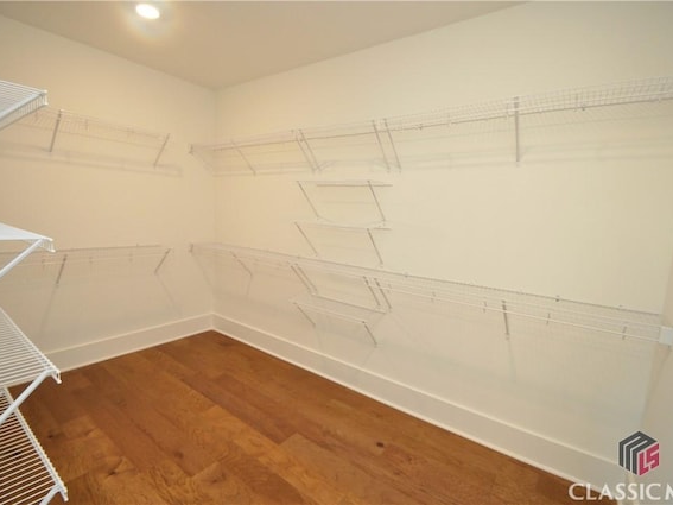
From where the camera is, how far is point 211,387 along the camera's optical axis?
2354 millimetres

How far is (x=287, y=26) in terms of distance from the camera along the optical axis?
1.98 metres

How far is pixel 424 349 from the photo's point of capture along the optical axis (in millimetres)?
2112

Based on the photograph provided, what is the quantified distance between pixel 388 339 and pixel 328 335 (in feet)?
1.69

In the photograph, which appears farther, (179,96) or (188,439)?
(179,96)

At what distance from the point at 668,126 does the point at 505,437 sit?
5.32ft

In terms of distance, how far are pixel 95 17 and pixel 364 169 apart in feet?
5.87

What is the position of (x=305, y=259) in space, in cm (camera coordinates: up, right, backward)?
(-5, -23, -259)

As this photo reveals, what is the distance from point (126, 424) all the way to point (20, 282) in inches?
48.5

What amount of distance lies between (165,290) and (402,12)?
2.73m

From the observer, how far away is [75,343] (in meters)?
2.54

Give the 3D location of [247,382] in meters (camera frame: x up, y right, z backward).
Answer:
(-0.92, -0.63, -2.45)

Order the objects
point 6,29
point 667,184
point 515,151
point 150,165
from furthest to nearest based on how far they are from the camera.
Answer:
point 150,165 > point 6,29 > point 515,151 > point 667,184

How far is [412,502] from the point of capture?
1530 millimetres

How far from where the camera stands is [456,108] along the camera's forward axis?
187cm

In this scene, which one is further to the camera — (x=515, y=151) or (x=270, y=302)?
(x=270, y=302)

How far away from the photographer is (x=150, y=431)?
74.6 inches

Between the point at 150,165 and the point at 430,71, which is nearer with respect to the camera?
the point at 430,71

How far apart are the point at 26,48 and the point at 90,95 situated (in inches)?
15.2

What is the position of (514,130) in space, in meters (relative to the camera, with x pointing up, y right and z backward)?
(0.60, 0.88, -1.71)

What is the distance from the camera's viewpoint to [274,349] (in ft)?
9.54

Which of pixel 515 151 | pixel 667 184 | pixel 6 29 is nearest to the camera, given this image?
pixel 667 184

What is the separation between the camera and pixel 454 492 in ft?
5.19
